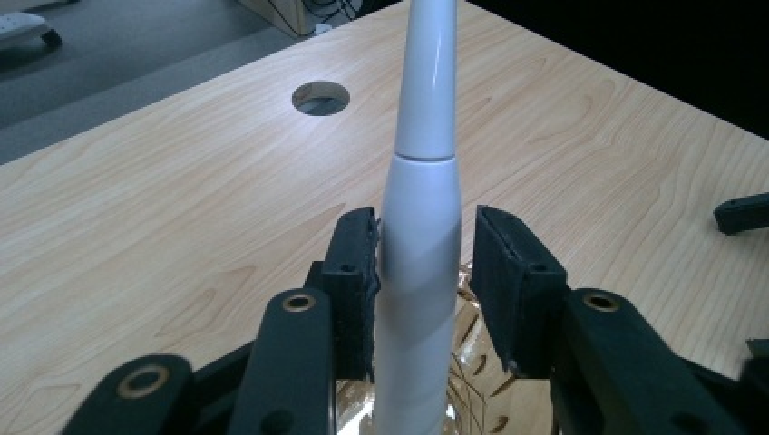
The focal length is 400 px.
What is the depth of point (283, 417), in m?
0.049
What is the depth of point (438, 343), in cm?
10.6
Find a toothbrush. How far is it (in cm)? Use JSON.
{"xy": [423, 202], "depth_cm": 9.1}
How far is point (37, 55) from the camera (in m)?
1.340
